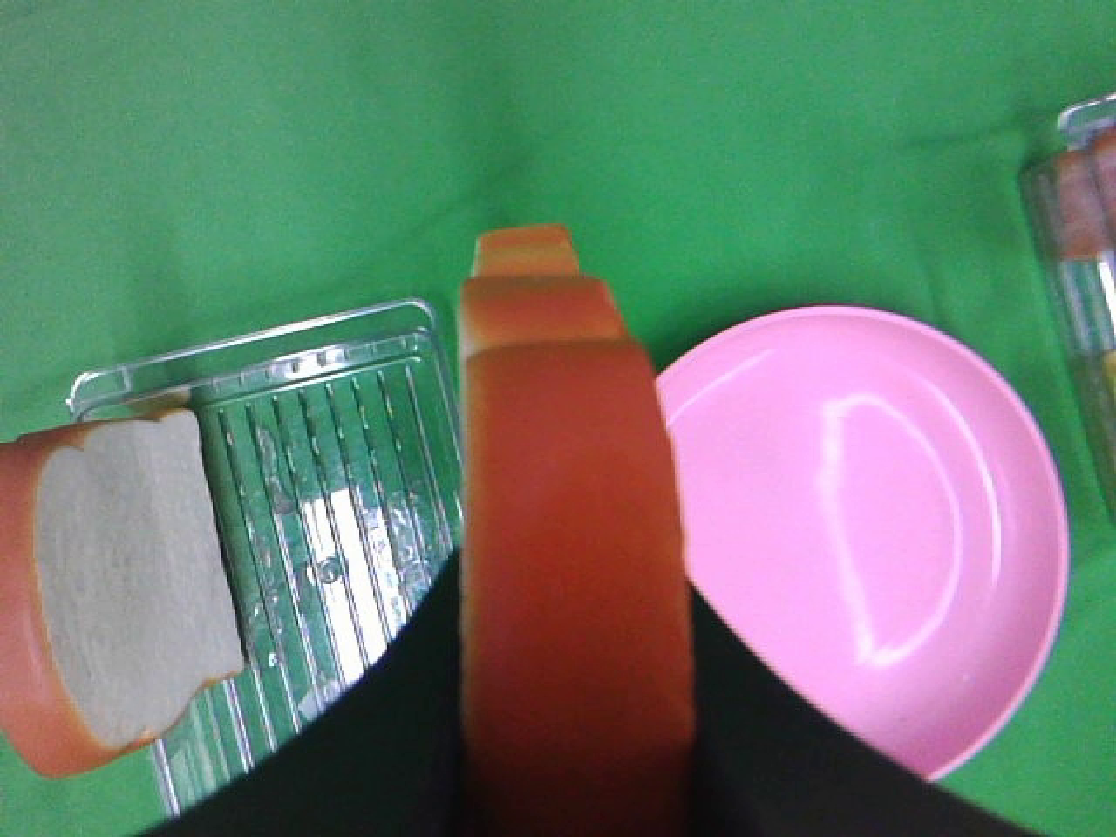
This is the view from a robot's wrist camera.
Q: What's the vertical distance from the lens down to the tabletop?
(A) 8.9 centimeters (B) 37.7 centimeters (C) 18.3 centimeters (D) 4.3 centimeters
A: (B)
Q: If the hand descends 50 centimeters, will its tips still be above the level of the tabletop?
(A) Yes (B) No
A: (B)
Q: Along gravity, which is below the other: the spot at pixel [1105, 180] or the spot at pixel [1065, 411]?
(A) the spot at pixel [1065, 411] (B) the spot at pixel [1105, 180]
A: (A)
